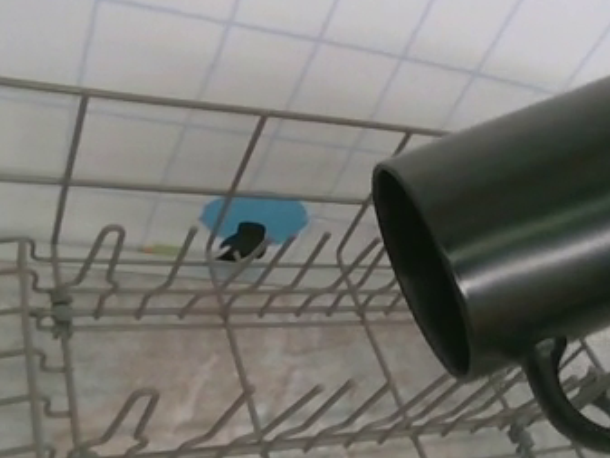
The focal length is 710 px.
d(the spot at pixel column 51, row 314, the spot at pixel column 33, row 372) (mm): 44
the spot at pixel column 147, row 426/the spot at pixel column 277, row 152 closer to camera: spot at pixel column 147, row 426
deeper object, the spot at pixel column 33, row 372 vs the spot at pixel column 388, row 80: spot at pixel column 388, row 80
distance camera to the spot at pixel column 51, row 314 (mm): 445
